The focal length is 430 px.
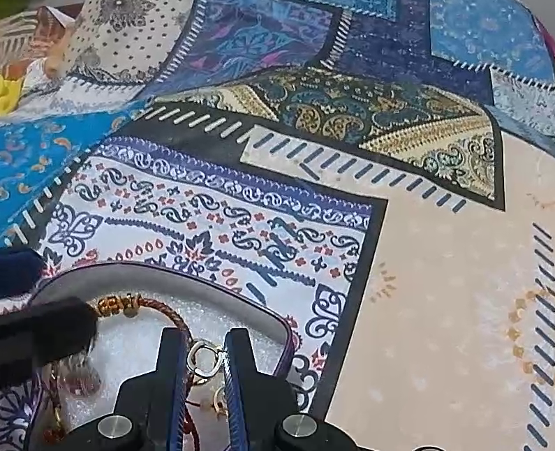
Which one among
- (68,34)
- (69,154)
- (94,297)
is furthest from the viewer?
(68,34)

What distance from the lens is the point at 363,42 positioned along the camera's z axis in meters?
0.523

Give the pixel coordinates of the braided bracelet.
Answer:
(165, 311)

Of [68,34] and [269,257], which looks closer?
[269,257]

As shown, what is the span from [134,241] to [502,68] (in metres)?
0.522

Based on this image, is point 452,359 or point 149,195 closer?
point 452,359

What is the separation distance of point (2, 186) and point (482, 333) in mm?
302

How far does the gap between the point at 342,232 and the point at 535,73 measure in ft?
1.566

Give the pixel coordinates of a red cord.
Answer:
(188, 429)

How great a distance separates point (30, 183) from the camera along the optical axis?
254 mm

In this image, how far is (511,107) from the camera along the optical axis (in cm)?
45.6

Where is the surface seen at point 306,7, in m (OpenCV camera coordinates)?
(0.051, -0.299, 0.543)

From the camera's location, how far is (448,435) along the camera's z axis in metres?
0.152

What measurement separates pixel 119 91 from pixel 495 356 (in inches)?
18.47

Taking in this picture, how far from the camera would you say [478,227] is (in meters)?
0.226

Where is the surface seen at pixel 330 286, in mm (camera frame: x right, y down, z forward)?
(25, 28, 199)

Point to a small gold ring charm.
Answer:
(204, 359)

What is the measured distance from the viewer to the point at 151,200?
0.223 m

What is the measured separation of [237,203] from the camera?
0.744 feet

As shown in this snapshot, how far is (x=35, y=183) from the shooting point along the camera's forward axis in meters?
0.253
